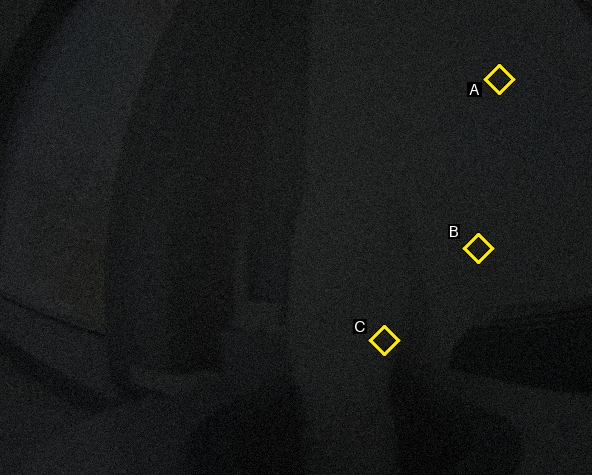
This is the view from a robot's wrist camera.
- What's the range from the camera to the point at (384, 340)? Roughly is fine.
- 68mm
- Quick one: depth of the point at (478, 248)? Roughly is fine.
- 82mm
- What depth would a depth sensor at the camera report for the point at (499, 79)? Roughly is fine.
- 204mm
